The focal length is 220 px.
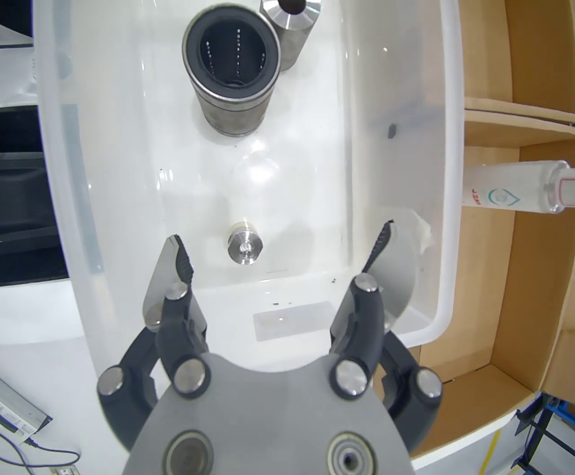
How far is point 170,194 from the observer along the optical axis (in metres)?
0.18

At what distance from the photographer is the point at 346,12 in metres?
0.17

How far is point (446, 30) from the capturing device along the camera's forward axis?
98mm

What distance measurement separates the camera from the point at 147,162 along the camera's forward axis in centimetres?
16.7

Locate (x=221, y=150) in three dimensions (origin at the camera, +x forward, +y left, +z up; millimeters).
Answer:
(179, 49, 65)

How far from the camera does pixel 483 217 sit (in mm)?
241

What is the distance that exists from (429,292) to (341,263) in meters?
0.09

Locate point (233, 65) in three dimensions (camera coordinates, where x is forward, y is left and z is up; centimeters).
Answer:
(14.5, 3.2, 11.3)

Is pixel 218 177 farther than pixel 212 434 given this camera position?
Yes

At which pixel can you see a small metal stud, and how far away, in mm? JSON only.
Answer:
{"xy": [245, 248], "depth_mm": 150}

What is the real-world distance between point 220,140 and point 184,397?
0.17 meters

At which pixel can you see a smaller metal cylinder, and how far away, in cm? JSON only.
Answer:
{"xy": [290, 27], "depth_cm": 12.7}

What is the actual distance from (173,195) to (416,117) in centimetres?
18.3

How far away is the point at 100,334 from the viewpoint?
0.10 metres

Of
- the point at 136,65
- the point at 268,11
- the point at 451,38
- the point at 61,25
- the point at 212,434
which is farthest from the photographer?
the point at 136,65

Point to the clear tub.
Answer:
[452, 179]

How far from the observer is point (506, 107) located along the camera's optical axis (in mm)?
151

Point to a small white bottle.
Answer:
(516, 191)

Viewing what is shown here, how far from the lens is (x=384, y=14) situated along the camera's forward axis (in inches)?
5.35

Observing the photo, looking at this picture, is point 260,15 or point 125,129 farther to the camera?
point 125,129

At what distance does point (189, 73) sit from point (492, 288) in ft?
1.29
